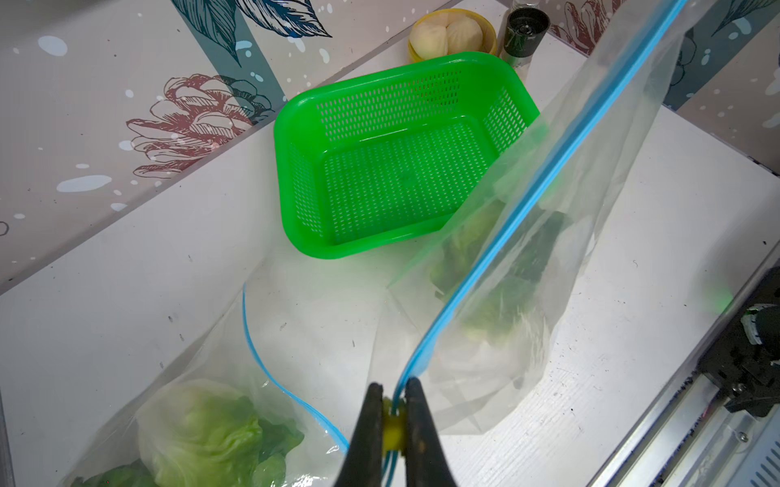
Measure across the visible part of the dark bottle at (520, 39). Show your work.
True span ≈ 5.7 cm
Opposite edges: (502, 32), (537, 47)
Apparent span = √((537 − 502)² + (47 − 32)²) = 38 px
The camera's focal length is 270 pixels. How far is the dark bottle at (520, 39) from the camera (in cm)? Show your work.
Depth = focal length × true span ÷ apparent span = 270 × 5.7 ÷ 38 = 40.5 cm
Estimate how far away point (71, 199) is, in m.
0.46
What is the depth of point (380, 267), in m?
0.42
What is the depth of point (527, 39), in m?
0.41
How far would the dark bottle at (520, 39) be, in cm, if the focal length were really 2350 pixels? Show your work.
Depth = focal length × true span ÷ apparent span = 2350 × 5.7 ÷ 38 = 352.5 cm
